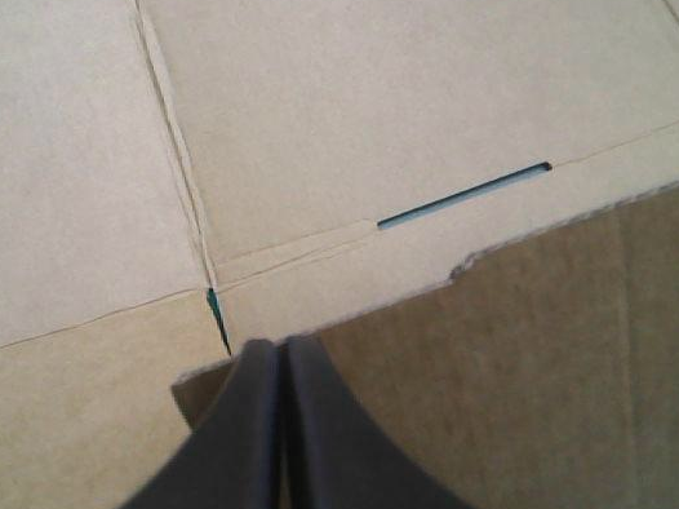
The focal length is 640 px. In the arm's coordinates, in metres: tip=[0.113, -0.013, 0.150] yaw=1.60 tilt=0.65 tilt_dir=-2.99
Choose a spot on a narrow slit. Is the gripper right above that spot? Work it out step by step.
Narrow slit: pixel (540, 168)
Where the gripper would land: (307, 392)
Gap right in the picture ≈ 0.078 m
Gap up in the picture ≈ 0.067 m
Picture right, in the arm's axes = (cos(yaw), sin(yaw)) = (cos(1.60), sin(1.60)) = (-0.029, 1.000)
Picture up, in the arm's axes = (-sin(yaw), cos(yaw)) = (-1.000, -0.029)
Move = gap right * picture right + gap up * picture up = 0.078 * (-0.029, 1.000) + 0.067 * (-1.000, -0.029) = (-0.069, 0.076) m
New position = tip + move = (0.113, -0.013) + (-0.069, 0.076) = (0.044, 0.063) m
Distance to move = sqrt((-0.069)^2 + 0.076^2) = 0.103 m
Lined up (within 0.02 m)? 0.103 >= 0.02, so no
